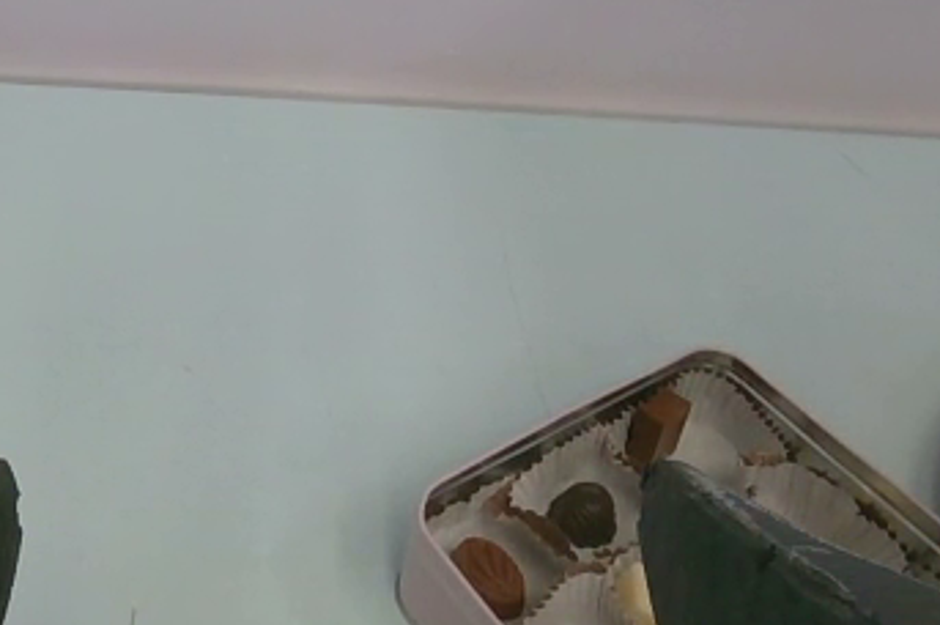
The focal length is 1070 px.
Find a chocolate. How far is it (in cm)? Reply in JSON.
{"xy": [502, 582], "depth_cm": 42.5}
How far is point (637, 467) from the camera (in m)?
0.468
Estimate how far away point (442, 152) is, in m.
0.662
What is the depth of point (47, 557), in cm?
43.6
